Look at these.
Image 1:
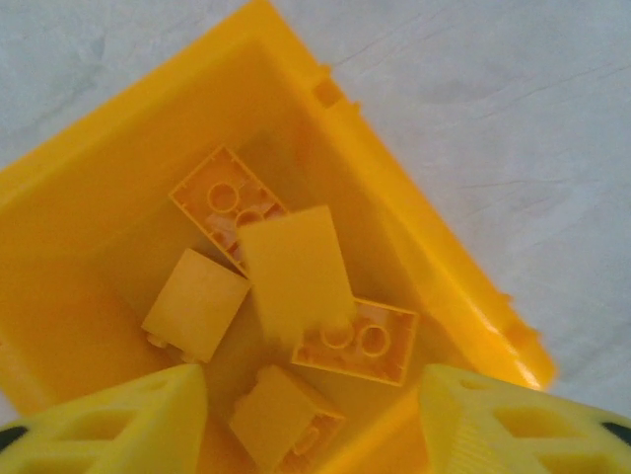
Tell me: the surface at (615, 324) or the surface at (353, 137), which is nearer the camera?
The surface at (353, 137).

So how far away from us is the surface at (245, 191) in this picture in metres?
0.162 meters.

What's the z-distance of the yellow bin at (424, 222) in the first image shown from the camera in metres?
0.114 meters.

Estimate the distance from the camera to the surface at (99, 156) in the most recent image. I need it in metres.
0.110 meters.

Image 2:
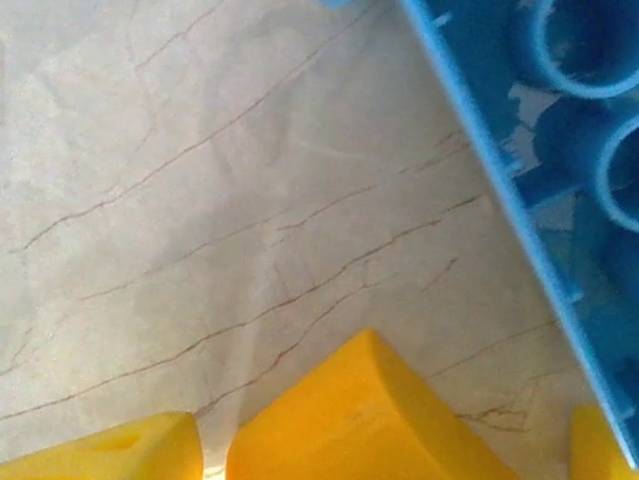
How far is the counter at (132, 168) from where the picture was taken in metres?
0.086 meters.

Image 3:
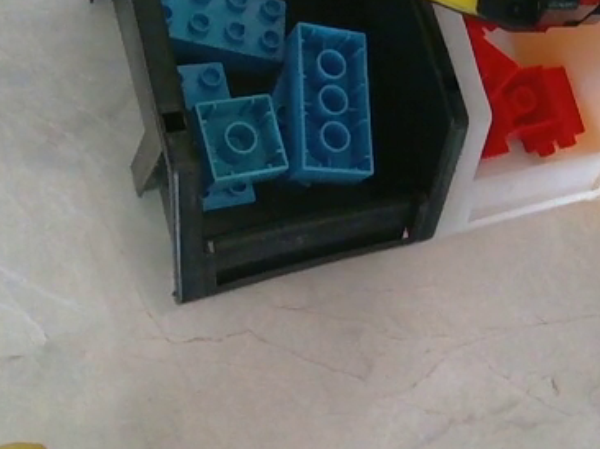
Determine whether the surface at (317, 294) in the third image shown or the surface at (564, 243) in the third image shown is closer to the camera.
The surface at (317, 294) in the third image shown.

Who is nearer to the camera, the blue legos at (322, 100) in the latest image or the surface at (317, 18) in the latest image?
The blue legos at (322, 100) in the latest image.

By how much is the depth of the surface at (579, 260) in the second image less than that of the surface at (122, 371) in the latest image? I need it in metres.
0.185 meters.

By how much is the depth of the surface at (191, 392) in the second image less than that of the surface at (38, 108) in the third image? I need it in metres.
0.179 meters.

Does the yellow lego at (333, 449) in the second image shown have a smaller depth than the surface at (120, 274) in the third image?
Yes.

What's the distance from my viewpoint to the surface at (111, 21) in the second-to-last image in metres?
0.080 meters.

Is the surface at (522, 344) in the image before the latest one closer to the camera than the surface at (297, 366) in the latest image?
Yes.

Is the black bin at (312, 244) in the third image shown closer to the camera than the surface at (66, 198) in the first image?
No.

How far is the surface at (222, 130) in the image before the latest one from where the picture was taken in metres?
0.083 meters.

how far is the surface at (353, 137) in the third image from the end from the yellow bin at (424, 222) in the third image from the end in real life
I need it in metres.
0.033 meters.

